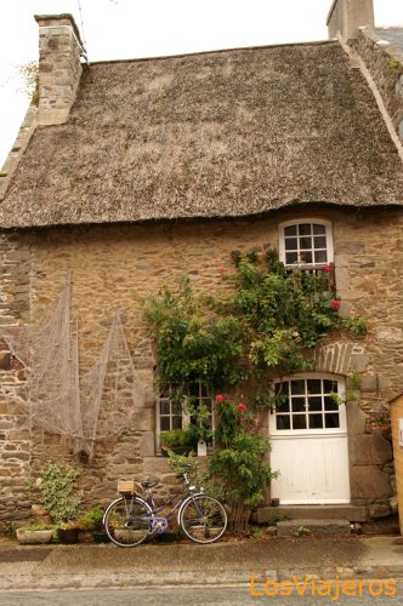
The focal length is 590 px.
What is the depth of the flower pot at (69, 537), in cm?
834.4
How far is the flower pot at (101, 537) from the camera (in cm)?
825.0
